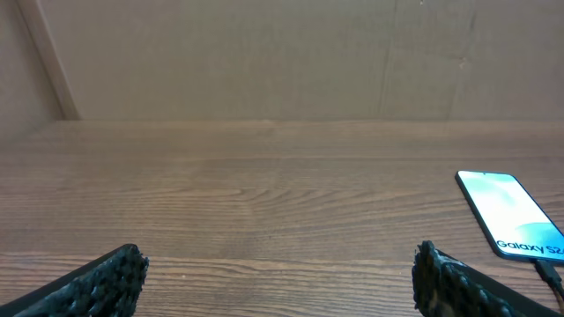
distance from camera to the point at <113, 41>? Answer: 0.560m.
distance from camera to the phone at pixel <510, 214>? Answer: 0.340m.
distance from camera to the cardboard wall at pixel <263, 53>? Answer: 0.556m.
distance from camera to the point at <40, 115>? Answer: 0.632m.
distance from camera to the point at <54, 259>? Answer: 0.314m.
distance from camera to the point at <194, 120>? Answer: 0.636m.
